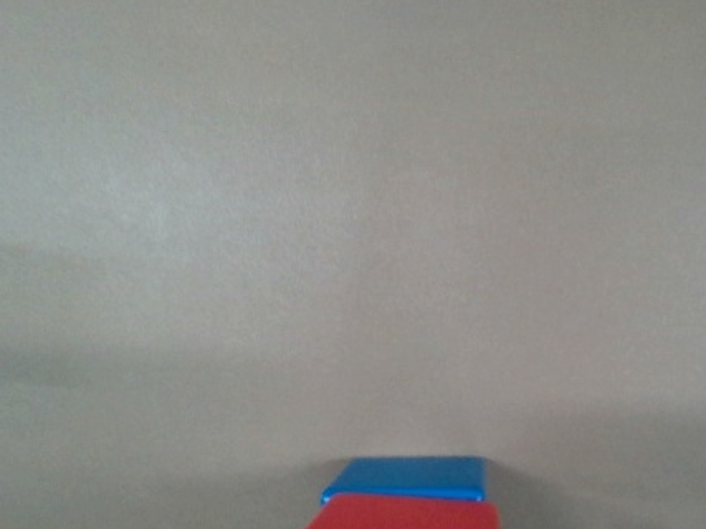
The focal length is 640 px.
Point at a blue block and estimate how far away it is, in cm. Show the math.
Position in the image: (424, 478)
Edge pixels: (334, 480), (484, 477)
Size in pixels = sqrt((484 - 334)^2 + (480 - 477)^2) = 150 px
Actual size: about 5.0 cm
Distance from the camera = focal length * actual size / size in pixels = 640 * 5.0 / 150 = 21.3 cm
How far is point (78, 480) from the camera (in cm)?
24.8
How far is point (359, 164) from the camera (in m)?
0.240
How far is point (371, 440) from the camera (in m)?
0.241
